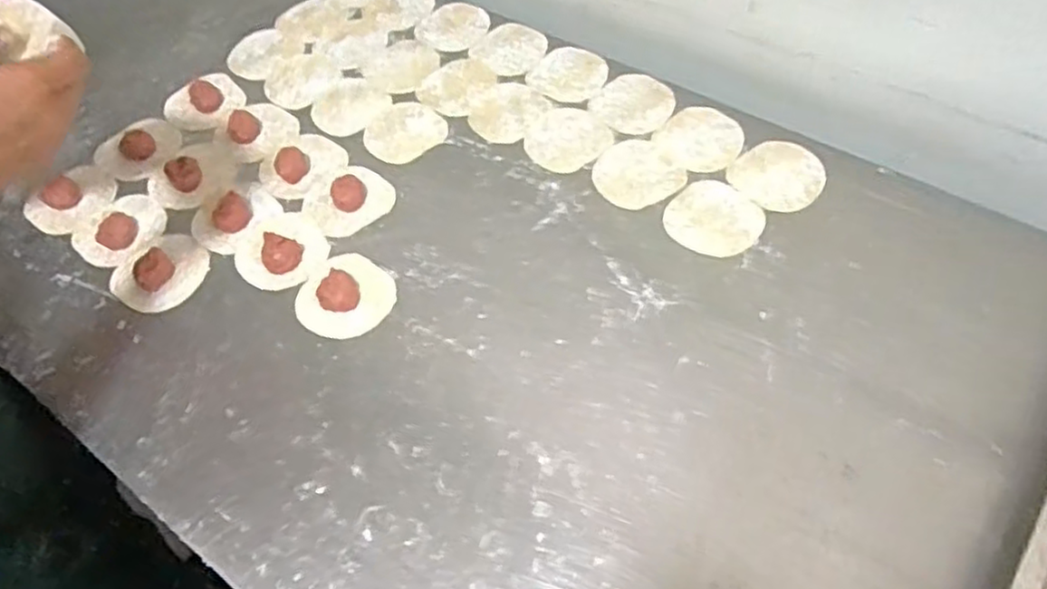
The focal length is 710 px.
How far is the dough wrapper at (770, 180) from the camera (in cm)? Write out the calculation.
Edge pixels: (725, 176), (826, 176)
Actual size: about 9.5 cm
Size in the image = 826 - 725 = 101 px
Depth = focal length * actual size / size in the image = 710 * 9.5 / 101 = 66.8 cm
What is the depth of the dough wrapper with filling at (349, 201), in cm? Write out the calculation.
Edge pixels: (380, 175), (323, 234)
Actual size: about 7.8 cm
Size in the image = sqrt((380 - 323)^2 + (234 - 175)^2) = 82 px
Depth = focal length * actual size / size in the image = 710 * 7.8 / 82 = 67.5 cm
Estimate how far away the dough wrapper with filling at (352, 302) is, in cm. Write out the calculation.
Edge pixels: (294, 299), (397, 298)
Actual size: about 8.9 cm
Size in the image = sqrt((397 - 294)^2 + (299 - 298)^2) = 103 px
Depth = focal length * actual size / size in the image = 710 * 8.9 / 103 = 61.3 cm
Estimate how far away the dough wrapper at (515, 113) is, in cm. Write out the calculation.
Edge pixels: (529, 87), (481, 138)
Actual size: about 7.3 cm
Size in the image = sqrt((529 - 481)^2 + (138 - 87)^2) = 70 px
Depth = focal length * actual size / size in the image = 710 * 7.3 / 70 = 74.0 cm
